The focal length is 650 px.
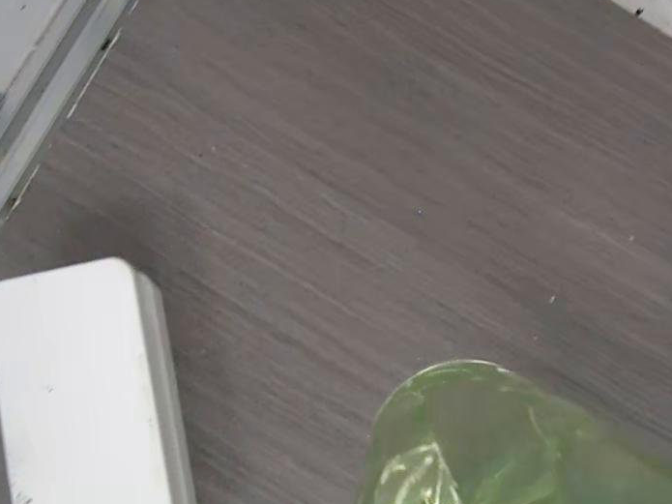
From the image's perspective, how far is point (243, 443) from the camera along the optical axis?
32.8 cm

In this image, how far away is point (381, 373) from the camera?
338 millimetres

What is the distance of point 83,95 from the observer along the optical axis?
36.1cm

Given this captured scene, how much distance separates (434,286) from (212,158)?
0.136 metres

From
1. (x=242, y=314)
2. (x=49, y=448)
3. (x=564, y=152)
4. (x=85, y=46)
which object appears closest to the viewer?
(x=49, y=448)

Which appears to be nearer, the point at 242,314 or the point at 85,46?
the point at 242,314

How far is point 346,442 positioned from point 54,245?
183 mm

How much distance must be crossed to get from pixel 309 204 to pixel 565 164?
14.1 cm

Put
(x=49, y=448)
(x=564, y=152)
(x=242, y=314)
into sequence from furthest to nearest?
(x=564, y=152), (x=242, y=314), (x=49, y=448)

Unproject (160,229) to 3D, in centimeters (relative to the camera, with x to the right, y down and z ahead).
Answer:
(-9.4, -1.0, 34.8)

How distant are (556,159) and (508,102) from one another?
4.0 centimetres

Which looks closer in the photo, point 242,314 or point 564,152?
point 242,314

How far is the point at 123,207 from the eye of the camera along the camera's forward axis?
350 millimetres

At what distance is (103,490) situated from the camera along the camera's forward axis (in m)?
0.269

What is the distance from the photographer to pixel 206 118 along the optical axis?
1.187ft

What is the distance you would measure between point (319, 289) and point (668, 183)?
199 mm

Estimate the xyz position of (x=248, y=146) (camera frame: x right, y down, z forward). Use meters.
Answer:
(-0.047, -0.052, 0.360)

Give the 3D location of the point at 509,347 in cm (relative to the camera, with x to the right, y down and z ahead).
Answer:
(9.2, 4.9, 34.4)

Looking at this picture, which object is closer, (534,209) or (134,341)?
(134,341)

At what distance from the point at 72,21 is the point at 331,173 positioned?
7.68 inches

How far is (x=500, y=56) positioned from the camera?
1.233 ft

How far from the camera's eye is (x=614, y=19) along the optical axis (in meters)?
0.382

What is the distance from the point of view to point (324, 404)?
334 millimetres
